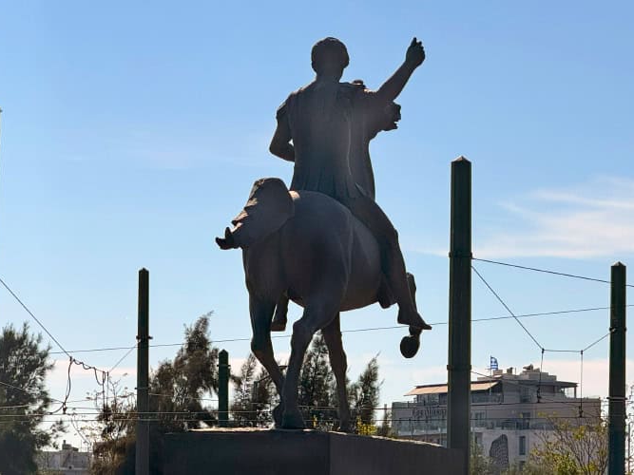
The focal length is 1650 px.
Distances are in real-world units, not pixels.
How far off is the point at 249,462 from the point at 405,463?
1.89 meters

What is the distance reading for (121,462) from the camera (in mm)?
38184

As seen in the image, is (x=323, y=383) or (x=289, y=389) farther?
(x=323, y=383)

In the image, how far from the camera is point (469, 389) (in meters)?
18.2

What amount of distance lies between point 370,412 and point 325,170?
89.3 feet

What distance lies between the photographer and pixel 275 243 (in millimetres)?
13627

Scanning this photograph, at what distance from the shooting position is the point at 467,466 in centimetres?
1613

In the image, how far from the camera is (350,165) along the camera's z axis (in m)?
15.1

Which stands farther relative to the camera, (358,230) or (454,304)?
(454,304)

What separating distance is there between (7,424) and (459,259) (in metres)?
32.7

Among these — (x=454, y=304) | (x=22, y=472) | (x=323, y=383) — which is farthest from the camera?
(x=22, y=472)

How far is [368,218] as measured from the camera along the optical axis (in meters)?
14.6

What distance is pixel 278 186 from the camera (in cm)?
1350

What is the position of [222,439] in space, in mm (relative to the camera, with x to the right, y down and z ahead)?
(-765, 1643, 13450)

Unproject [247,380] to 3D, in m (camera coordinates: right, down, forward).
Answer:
(-1.64, 3.38, 39.01)

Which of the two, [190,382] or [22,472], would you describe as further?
[22,472]

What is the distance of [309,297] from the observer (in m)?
13.7

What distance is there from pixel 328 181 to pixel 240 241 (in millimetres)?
1511

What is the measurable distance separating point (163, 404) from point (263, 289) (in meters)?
25.3

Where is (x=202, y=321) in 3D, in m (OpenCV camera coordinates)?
(-2.81, 2.07, 40.77)

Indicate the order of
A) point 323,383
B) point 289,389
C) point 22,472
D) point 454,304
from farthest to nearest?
point 22,472
point 323,383
point 454,304
point 289,389

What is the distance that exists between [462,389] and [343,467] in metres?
5.03

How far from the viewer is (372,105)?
589 inches
